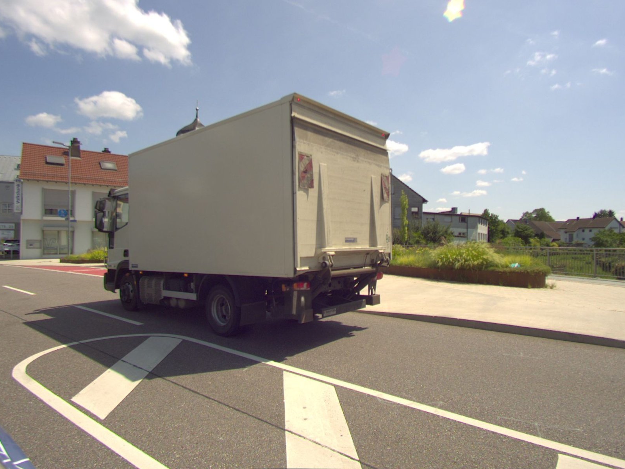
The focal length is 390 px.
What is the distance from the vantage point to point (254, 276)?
5042mm

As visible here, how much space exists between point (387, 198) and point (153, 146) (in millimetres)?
4301

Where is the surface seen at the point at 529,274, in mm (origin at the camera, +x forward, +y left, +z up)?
(10932, -5952, -1061)

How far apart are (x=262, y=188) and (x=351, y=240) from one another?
1.44 meters

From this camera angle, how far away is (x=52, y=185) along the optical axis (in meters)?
29.8

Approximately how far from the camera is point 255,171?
199 inches

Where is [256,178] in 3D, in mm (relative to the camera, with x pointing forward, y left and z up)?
(5034, 727, 706)

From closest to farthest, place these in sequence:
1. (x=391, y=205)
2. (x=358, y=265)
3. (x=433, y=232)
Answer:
(x=358, y=265), (x=391, y=205), (x=433, y=232)

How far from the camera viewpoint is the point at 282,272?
4751 mm

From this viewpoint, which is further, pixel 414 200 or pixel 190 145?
pixel 190 145

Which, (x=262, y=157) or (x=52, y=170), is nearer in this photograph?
(x=262, y=157)

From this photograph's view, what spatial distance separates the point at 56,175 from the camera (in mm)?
30011

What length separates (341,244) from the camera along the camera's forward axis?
4207 millimetres

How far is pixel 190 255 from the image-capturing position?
19.7 feet

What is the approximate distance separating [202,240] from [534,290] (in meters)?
8.98

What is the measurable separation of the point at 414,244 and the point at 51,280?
14228 mm

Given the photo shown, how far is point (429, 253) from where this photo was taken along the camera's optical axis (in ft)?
18.3

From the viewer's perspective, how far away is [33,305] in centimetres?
845

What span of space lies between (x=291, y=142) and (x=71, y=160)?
117 ft

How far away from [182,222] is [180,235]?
0.73 ft

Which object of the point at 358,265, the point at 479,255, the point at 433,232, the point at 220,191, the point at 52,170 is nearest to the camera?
the point at 358,265

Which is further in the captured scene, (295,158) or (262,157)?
(262,157)

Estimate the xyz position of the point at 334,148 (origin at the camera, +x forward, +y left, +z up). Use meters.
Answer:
(4.24, -0.24, 0.91)
